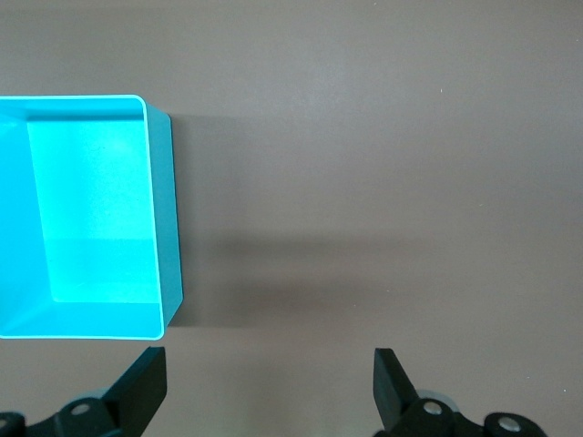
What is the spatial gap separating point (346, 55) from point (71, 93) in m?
0.410

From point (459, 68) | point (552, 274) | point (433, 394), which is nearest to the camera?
point (459, 68)

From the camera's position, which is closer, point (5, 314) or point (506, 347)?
point (5, 314)

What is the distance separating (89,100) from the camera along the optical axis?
430 mm

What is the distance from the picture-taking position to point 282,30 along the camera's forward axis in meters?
0.495

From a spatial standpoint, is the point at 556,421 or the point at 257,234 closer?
the point at 257,234

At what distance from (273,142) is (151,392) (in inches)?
17.00

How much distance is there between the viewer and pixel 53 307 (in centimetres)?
57.2

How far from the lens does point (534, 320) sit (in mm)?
561

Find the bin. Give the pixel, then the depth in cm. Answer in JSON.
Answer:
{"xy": [160, 218], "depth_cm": 47.6}

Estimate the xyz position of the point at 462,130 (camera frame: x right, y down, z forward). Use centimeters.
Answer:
(24.5, -13.4, 51.1)

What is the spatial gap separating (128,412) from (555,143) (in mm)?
613

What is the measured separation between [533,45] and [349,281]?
16.78 inches

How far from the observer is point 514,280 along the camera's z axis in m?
0.550

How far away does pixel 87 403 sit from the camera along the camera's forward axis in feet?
0.343

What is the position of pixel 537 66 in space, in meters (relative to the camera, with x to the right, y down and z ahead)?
(0.342, -0.219, 0.491)

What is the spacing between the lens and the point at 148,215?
555mm

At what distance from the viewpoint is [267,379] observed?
599 mm
